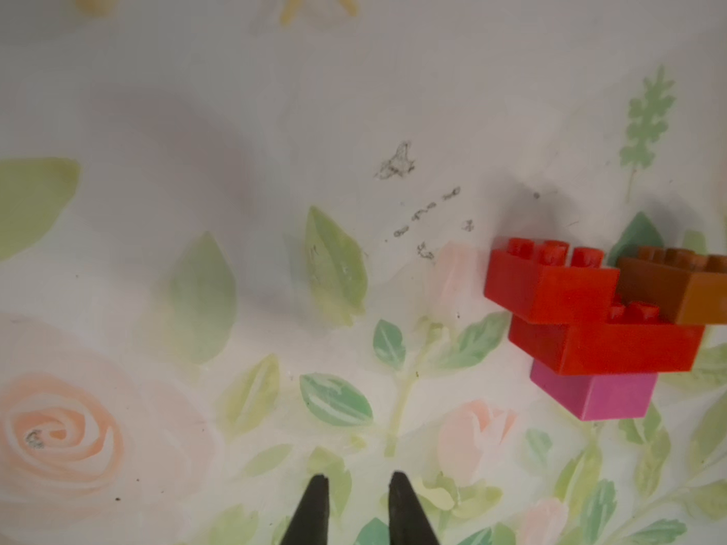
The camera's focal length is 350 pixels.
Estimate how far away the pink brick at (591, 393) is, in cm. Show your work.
Physical size: about 1.9 cm
Edges: (589, 420), (594, 375)
Size in the image = sqrt((594 - 589)^2 + (420 - 375)^2) = 45 px
Distance = focal length * physical size / size in the image = 350 * 1.9 / 45 = 14.8 cm
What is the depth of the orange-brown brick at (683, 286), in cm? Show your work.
Physical size: about 2.9 cm
Edges: (677, 323), (689, 250)
Size in the image = sqrt((689 - 677)^2 + (323 - 250)^2) = 74 px
Distance = focal length * physical size / size in the image = 350 * 2.9 / 74 = 13.7 cm
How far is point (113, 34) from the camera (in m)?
0.103
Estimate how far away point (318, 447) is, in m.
0.154
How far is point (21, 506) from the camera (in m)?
0.135
